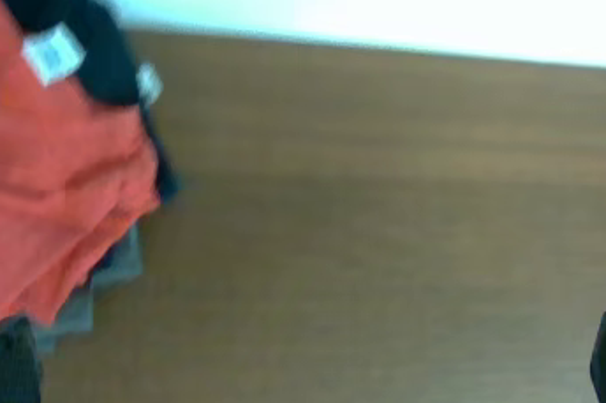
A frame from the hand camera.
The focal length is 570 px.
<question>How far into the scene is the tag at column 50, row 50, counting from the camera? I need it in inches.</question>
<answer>about 18.1 inches</answer>
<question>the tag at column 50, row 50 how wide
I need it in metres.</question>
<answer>about 0.041 metres</answer>
